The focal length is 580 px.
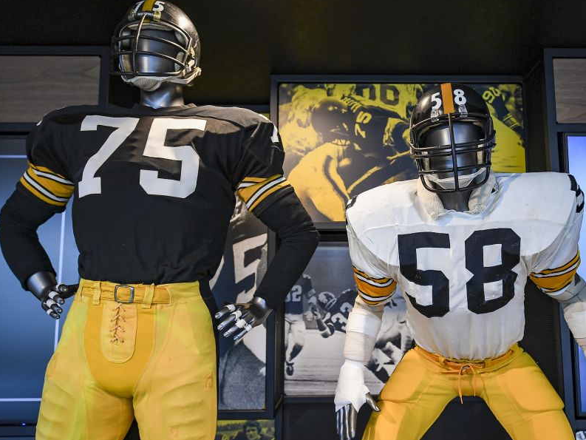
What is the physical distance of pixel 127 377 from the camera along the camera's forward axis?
1.50 meters

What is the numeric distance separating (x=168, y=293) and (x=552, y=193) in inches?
45.0

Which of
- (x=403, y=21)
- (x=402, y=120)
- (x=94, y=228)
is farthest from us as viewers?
(x=402, y=120)

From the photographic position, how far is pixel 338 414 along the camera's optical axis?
173 cm

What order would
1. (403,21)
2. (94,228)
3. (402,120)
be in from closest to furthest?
1. (94,228)
2. (403,21)
3. (402,120)

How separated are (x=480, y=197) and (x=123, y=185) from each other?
1024 mm

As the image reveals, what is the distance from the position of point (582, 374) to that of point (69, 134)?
1934 mm

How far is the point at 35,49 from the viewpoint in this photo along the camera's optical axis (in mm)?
2366

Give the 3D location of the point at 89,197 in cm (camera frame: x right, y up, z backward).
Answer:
(-55, 6, -164)

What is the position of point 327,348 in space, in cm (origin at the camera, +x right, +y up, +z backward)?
(15, -56, -253)

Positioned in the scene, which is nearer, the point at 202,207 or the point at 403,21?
the point at 202,207

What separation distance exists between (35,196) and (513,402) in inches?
61.3

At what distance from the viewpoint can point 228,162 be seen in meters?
1.69

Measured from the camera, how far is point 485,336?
5.62 ft

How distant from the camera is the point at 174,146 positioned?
1.65 meters

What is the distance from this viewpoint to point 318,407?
249 cm

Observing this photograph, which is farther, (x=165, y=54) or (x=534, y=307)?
(x=534, y=307)

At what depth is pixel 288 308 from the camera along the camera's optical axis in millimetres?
2577

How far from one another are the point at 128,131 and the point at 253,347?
1.11m

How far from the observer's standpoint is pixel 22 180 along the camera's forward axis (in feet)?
5.95

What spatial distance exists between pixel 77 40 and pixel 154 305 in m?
1.28

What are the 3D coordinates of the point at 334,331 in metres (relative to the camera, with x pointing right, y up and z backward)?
(0.18, -0.49, -2.54)
